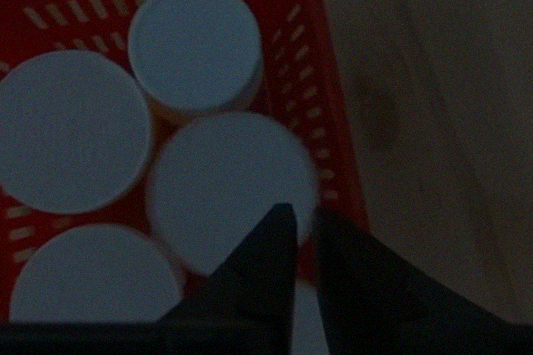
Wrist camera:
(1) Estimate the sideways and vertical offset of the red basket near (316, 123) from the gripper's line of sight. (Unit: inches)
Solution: Right 0.3 in, up 0.4 in
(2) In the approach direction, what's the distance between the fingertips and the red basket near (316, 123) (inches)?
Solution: About 2.0 in
